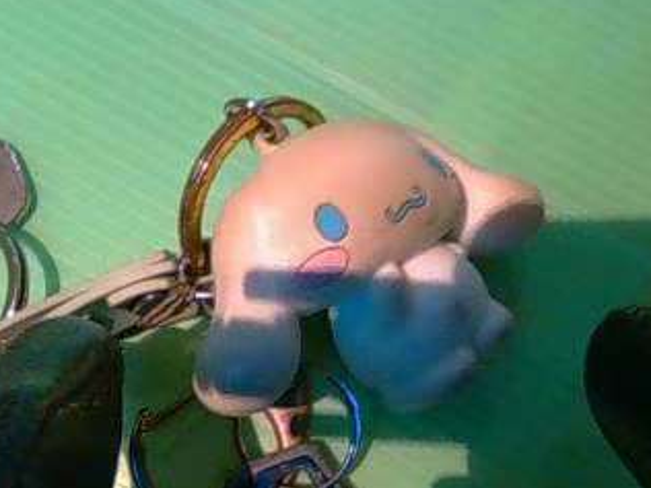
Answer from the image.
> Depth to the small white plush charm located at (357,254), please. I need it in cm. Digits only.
10.3
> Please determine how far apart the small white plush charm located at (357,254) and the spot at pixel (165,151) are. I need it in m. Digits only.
0.044
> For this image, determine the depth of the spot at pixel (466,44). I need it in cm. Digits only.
13.8
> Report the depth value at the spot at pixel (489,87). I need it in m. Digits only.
0.135
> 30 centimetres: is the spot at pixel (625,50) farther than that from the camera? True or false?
false
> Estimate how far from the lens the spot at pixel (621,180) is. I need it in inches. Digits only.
5.1
